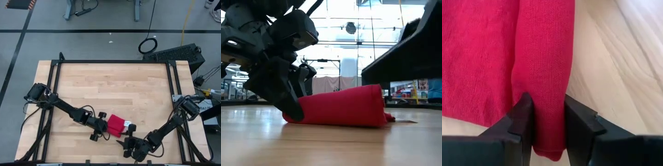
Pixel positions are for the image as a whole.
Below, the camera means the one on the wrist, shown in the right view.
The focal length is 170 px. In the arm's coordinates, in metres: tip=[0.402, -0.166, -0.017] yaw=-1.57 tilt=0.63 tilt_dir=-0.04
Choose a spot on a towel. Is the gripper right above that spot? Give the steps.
Towel: at (468, 48)
Spot straight below the gripper: (546, 104)
Gap right in the picture ~ -0.058 m
Gap up in the picture ~ 0.043 m
Picture right, in the arm's axes = (cos(yaw), sin(yaw)) = (cos(-1.57), sin(-1.57)) = (0.001, -1.000)
Picture up, in the arm's axes = (-sin(yaw), cos(yaw)) = (1.000, 0.001)
Move = gap right * picture right + gap up * picture up = -0.058 * (0.001, -1.000) + 0.043 * (1.000, 0.001) = (0.043, 0.058) m
New position = tip + move = (0.402, -0.166) + (0.043, 0.058) = (0.445, -0.108) m
Length of the move = sqrt(0.043**2 + 0.058**2) = 0.072 m
Lined up (within 0.02 m)? 0.072 >= 0.02, so no
